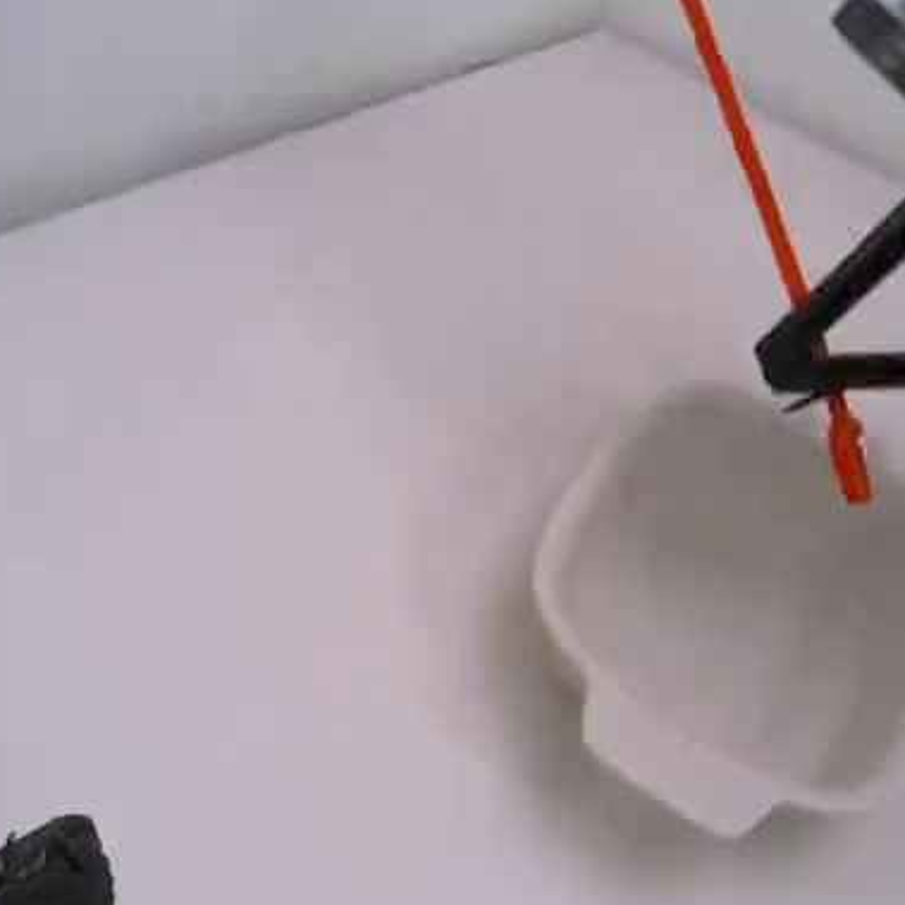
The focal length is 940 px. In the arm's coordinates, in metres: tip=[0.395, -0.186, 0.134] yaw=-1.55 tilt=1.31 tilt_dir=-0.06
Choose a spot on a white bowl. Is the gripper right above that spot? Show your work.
White bowl: at (567, 571)
Where the gripper would land: below the picture
Gap right in the picture ≈ 0.041 m
Gap up in the picture ≈ 0.188 m
Picture right, in the arm's axes = (cos(yaw), sin(yaw)) = (cos(-1.55), sin(-1.55)) = (0.021, -1.000)
Picture up, in the arm's axes = (-sin(yaw), cos(yaw)) = (1.000, 0.021)
Move = gap right · picture right + gap up · picture up = 0.041 · (0.021, -1.000) + 0.188 · (1.000, 0.021) = (0.189, -0.037) m
Target = tip + move = (0.395, -0.186) + (0.189, -0.037) = (0.584, -0.223) m
Distance to move = √(0.189² + (-0.037)²) = 0.193 m
Lined up (within 0.02 m)? 0.193 ≥ 0.02, so no
